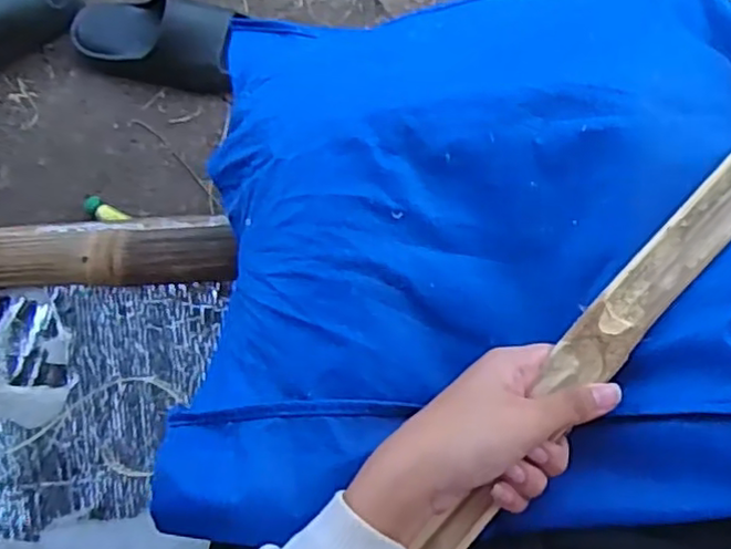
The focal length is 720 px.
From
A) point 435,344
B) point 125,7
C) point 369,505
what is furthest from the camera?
point 125,7

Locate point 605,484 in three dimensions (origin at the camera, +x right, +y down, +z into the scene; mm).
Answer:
(127, 111, 372)

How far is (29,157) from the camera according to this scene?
111.9 cm

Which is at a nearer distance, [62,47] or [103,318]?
[103,318]

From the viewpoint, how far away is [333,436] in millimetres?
390

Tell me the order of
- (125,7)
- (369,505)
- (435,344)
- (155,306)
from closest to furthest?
(369,505) < (435,344) < (155,306) < (125,7)

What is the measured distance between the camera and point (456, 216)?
409mm

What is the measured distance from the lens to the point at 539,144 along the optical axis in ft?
1.319

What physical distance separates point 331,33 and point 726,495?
40.6cm

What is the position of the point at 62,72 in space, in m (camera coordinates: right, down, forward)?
(-0.468, -0.314, 1.145)

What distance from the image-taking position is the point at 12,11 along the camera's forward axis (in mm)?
1096

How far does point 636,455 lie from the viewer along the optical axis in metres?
0.370

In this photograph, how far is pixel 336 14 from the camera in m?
1.092

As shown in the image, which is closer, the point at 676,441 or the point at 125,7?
the point at 676,441

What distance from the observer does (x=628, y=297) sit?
379 millimetres

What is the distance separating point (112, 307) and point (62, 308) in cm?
3.9

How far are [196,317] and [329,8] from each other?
71.2 cm

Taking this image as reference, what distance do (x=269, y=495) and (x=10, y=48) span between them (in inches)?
39.45

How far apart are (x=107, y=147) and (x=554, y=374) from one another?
0.909 meters

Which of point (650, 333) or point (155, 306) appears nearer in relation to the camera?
point (650, 333)

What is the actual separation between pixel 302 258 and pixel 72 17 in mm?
881

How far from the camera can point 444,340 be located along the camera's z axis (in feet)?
1.330

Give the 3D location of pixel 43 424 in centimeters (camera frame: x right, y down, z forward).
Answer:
(-24.0, 11.3, 55.4)
